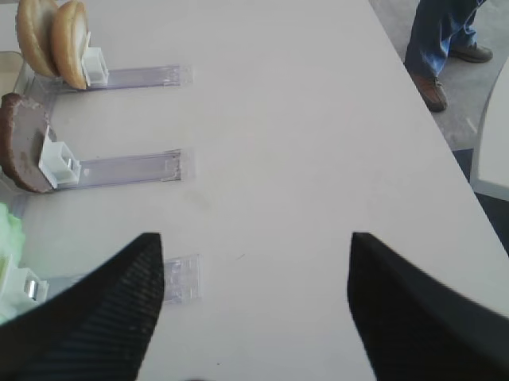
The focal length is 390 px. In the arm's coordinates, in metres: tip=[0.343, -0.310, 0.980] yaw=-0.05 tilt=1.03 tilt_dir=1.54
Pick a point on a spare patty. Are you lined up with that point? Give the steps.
Spare patty: pixel (22, 142)
Going straight down, the gripper lands: below the picture
Error right in the picture ≈ -0.200 m
Error up in the picture ≈ 0.170 m
Picture right, in the arm's axes = (cos(yaw), sin(yaw)) = (cos(-0.05), sin(-0.05)) = (0.999, -0.050)
Picture up, in the arm's axes = (-sin(yaw), cos(yaw)) = (0.050, 0.999)
Move = error right × picture right + error up × picture up = -0.200 × (0.999, -0.050) + 0.170 × (0.050, 0.999) = (-0.191, 0.180) m
Goal = tip + move = (0.343, -0.310) + (-0.191, 0.180) = (0.152, -0.130) m
Length of the move = √((-0.191)² + 0.180²) = 0.262 m
Lined up (within 0.02 m)? 0.262 ≥ 0.02, so no
